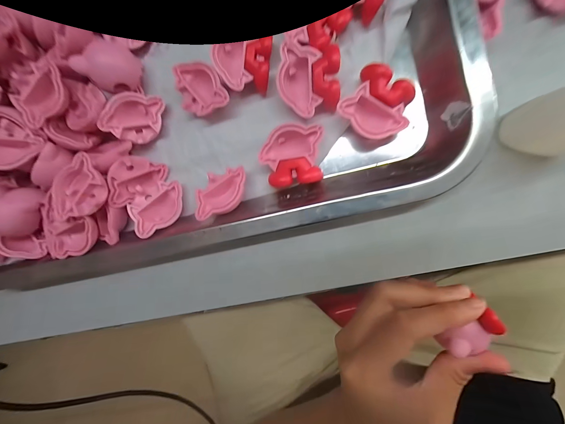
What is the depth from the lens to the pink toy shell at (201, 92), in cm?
14.9
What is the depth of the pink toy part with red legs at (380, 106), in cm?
13.4
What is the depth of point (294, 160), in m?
0.136
